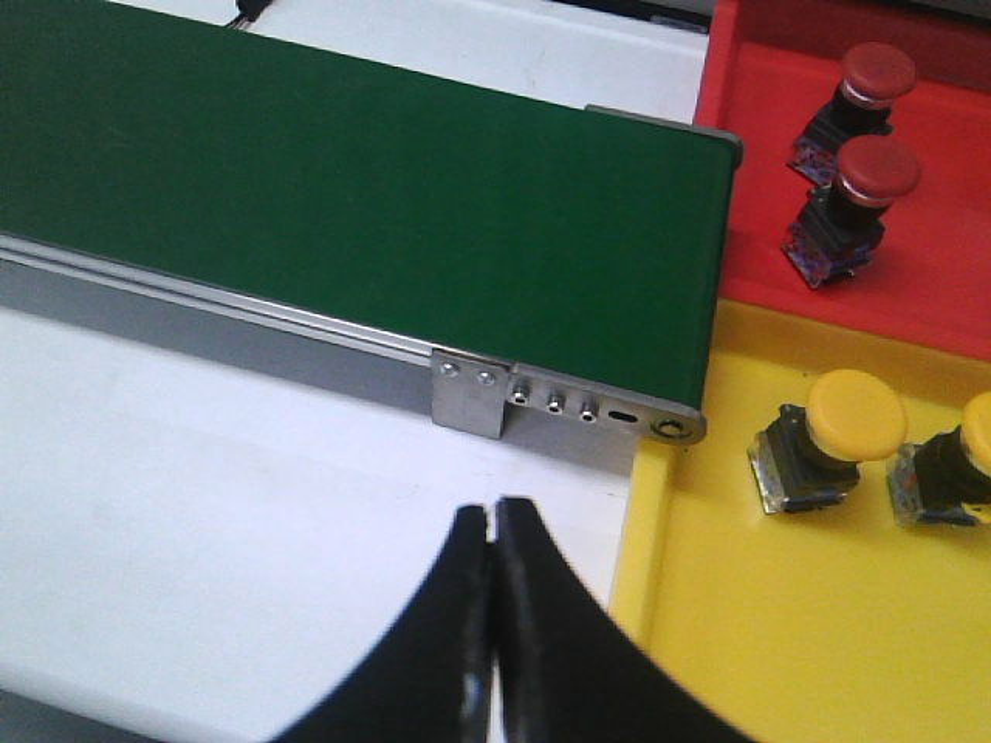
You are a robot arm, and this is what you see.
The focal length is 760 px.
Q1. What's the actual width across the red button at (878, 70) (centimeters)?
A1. roughly 3.5 cm

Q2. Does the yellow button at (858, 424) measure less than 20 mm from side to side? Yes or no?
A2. No.

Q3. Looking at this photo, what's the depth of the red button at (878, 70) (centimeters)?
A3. The red button at (878, 70) sits about 38.5 cm away.

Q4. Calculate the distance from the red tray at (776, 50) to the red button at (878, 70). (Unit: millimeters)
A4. I get 131 mm.

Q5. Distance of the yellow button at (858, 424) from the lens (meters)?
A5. The depth is 0.286 m.

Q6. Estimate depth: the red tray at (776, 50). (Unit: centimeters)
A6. Around 50.2 cm.

